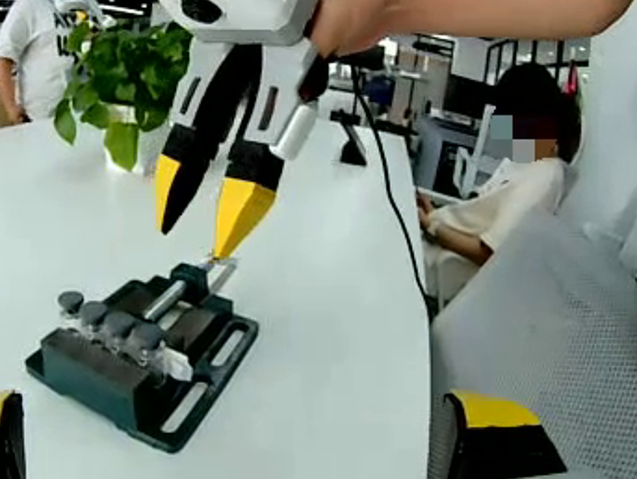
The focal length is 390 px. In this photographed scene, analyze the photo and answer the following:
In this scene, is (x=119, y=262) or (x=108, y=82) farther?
(x=108, y=82)

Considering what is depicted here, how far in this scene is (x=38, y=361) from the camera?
0.753 feet

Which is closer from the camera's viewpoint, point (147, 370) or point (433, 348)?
point (147, 370)

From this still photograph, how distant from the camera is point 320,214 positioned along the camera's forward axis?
641 millimetres

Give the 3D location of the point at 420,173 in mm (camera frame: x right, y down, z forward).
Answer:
(823, -509, 3032)

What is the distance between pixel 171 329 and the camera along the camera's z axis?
0.278 meters

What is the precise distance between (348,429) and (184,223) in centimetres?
36.3

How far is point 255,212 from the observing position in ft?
0.728

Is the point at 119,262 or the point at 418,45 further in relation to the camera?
the point at 418,45

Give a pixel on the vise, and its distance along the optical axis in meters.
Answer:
(177,381), 0.247 meters

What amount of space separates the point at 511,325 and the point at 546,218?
10.2cm

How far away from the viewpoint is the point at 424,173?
293.1 centimetres

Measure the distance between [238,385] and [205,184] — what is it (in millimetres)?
473

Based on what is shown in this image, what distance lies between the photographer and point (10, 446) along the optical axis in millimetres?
61

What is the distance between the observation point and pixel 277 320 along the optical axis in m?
0.366

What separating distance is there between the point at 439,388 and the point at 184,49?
0.642 m

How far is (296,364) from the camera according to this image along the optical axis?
314 millimetres

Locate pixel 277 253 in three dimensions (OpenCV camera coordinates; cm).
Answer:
(-5.1, 1.7, 49.1)
